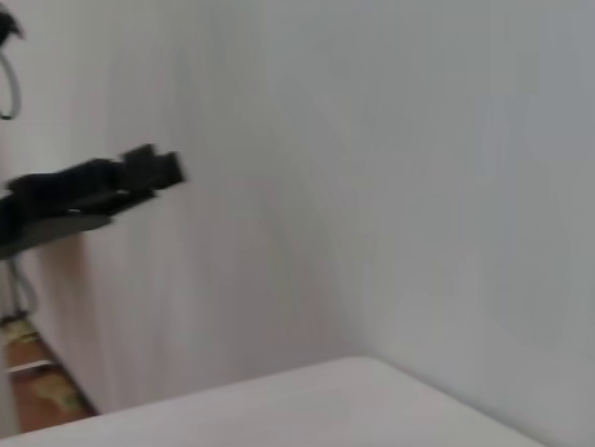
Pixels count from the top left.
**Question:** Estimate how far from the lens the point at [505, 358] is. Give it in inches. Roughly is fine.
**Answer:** That's 25 in.

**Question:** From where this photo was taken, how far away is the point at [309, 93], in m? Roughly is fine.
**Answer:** Estimated at 0.84 m.

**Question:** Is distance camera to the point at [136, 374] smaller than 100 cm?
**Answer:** nope

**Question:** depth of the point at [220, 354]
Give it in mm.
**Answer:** The camera is 1161 mm from the point at [220, 354].

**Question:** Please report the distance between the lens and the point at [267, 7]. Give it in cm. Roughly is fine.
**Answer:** About 89 cm from the camera.

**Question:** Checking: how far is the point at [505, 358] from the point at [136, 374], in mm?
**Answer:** About 1093 mm.

